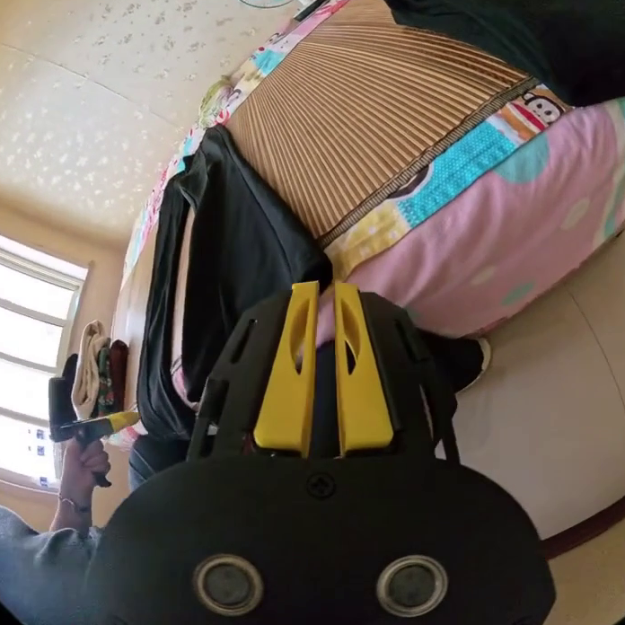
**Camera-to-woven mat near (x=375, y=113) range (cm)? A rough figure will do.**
23 centimeters

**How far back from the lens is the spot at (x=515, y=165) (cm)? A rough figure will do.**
13 centimeters

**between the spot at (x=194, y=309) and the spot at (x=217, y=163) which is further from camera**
the spot at (x=217, y=163)

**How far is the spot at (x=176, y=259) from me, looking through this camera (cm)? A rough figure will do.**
59 centimeters

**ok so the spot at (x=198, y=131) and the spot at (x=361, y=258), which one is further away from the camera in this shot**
the spot at (x=198, y=131)

